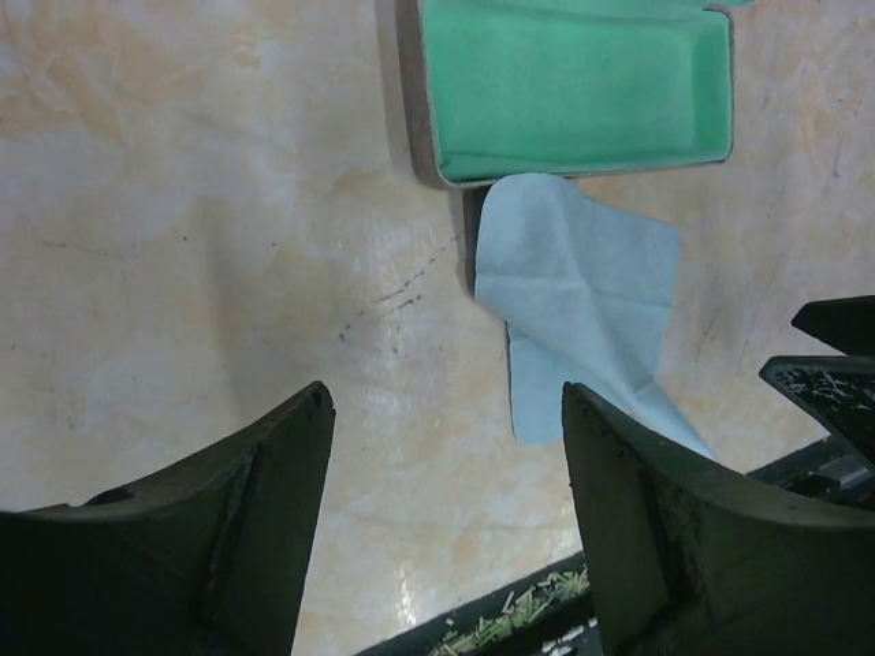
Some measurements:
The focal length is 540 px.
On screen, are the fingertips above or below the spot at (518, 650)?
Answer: The fingertips appear above the spot at (518, 650) in the photo.
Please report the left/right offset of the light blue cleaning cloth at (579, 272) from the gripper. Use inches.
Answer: Roughly 2.0 inches right.
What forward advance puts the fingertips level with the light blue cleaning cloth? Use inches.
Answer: About 2.7 inches along the axis.
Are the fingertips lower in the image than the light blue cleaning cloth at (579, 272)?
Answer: Yes.
